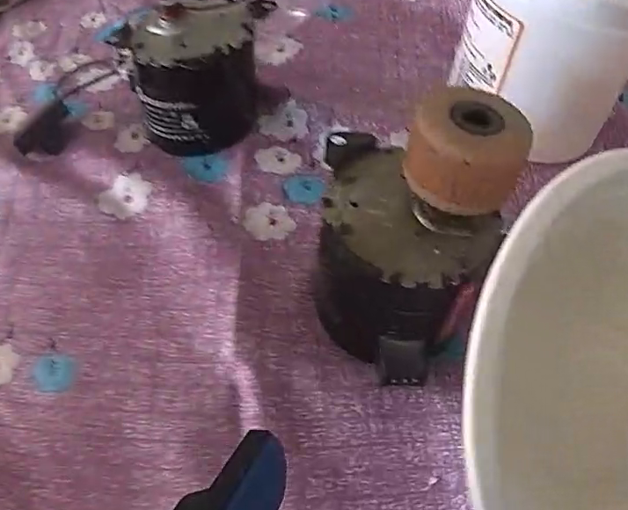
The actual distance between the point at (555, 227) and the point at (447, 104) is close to 0.047 m.
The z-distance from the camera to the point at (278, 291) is 0.204 m.
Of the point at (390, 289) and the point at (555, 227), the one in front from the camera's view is the point at (555, 227).
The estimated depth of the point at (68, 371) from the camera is 0.185 m.
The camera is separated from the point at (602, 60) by 0.190 m.
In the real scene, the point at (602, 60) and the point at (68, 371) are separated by 0.243 m, point to point.
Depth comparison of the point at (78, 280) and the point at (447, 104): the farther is the point at (78, 280).
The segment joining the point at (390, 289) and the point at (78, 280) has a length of 0.131 m.
